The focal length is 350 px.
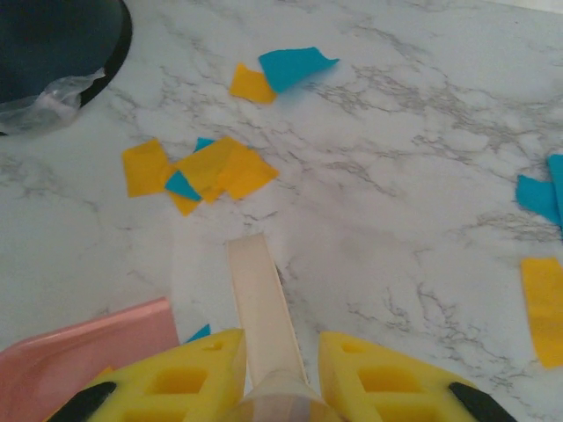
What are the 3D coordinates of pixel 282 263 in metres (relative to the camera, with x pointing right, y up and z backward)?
(0.001, -0.039, -0.277)

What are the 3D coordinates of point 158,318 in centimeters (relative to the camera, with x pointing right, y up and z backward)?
(-9.4, -8.0, -26.4)

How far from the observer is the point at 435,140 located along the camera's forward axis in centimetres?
31.3

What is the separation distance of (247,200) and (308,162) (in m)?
0.065

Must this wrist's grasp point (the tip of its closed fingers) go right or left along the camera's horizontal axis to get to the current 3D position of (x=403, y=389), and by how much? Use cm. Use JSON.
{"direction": "right", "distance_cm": 2.5}

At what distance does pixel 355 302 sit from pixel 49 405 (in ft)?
0.763

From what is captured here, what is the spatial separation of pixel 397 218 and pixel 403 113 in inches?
4.23

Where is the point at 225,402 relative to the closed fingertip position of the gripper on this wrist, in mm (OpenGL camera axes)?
(-11, 0, 27)

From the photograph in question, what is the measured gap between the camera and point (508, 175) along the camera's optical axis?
0.296 meters

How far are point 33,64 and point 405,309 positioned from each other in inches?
14.40

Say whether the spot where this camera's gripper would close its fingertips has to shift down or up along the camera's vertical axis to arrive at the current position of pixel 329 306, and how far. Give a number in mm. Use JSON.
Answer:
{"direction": "down", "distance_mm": 34}

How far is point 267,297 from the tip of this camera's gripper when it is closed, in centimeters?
6.5

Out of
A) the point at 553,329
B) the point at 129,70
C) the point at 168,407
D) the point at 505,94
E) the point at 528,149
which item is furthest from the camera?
the point at 129,70

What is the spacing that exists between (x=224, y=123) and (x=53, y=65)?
0.518ft

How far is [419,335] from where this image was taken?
0.252 metres

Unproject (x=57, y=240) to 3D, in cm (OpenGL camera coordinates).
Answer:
(-19.1, -2.3, -29.4)

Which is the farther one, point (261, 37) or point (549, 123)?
point (261, 37)

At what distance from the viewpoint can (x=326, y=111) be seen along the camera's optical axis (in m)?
0.331

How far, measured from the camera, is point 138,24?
1.274 ft

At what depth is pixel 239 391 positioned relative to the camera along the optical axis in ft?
0.271

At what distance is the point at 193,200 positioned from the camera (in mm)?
301

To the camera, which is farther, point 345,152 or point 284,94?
point 284,94

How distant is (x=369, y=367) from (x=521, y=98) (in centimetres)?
35.9

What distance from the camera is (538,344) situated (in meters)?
0.245

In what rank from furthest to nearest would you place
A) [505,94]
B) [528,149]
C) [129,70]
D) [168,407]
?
[129,70], [505,94], [528,149], [168,407]

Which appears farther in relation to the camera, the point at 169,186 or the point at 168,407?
the point at 169,186

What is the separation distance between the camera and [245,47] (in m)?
0.367
